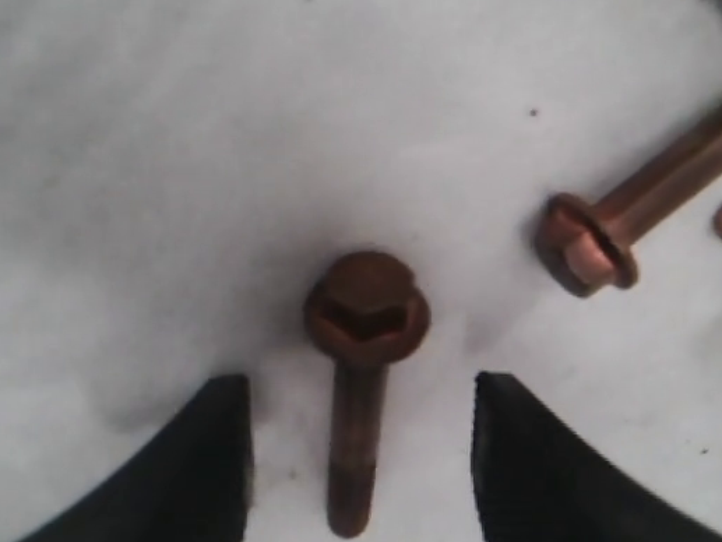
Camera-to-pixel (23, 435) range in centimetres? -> I'd estimate 11.4 cm.
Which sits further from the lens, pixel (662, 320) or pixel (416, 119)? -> That's pixel (662, 320).
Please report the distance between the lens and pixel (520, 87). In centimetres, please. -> Depth: 11.0 cm.
